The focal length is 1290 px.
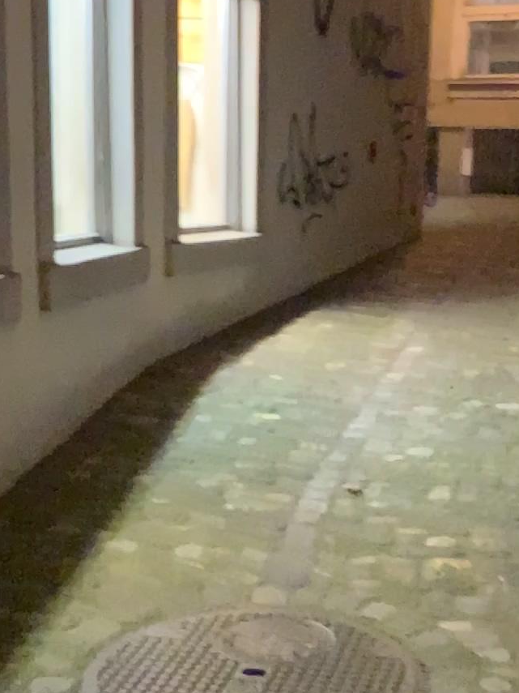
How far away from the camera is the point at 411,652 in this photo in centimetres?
273

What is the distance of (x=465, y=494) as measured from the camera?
12.2 feet

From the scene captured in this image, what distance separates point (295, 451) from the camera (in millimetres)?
4173

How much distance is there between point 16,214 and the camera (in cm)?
375

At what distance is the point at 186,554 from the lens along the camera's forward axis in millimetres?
3304

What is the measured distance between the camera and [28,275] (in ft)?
12.6

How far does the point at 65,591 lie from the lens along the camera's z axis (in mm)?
3065

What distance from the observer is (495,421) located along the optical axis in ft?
14.7
